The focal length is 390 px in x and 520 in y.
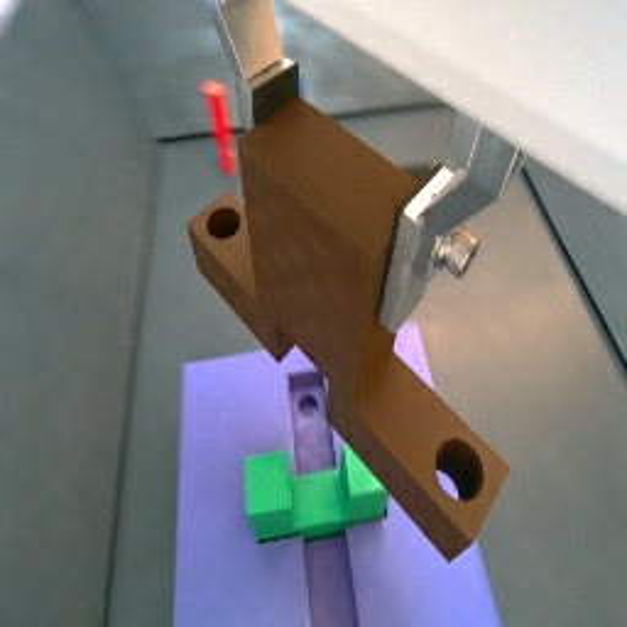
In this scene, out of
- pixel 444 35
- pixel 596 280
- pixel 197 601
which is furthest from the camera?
pixel 596 280

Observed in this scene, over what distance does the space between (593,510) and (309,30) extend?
595 mm

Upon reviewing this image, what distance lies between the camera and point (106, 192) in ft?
1.582

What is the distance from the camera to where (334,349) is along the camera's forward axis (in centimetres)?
16.7

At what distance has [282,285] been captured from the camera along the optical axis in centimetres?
17.5

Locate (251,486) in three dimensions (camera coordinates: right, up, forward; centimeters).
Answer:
(-3.8, -8.8, 26.3)

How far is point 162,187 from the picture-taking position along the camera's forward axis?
0.565 m

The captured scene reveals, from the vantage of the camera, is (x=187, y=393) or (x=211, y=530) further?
(x=187, y=393)

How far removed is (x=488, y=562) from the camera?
334 mm

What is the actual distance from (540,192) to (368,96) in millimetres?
279

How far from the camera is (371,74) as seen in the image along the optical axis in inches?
24.27

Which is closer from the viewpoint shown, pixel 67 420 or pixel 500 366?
pixel 67 420

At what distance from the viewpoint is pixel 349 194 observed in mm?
133

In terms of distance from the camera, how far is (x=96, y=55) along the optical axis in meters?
0.562

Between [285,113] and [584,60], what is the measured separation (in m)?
0.114

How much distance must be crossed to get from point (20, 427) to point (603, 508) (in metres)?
0.519

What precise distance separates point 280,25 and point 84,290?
0.420 m

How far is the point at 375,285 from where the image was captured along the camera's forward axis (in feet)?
0.431

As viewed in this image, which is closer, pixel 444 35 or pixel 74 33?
pixel 444 35

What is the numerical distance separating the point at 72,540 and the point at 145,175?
0.378 meters

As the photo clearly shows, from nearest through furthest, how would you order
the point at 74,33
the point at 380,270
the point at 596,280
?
the point at 380,270 → the point at 596,280 → the point at 74,33

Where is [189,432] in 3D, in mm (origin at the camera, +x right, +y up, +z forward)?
(-103, -77, 339)

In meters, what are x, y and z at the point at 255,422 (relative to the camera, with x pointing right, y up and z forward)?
(-0.045, -0.071, 0.341)
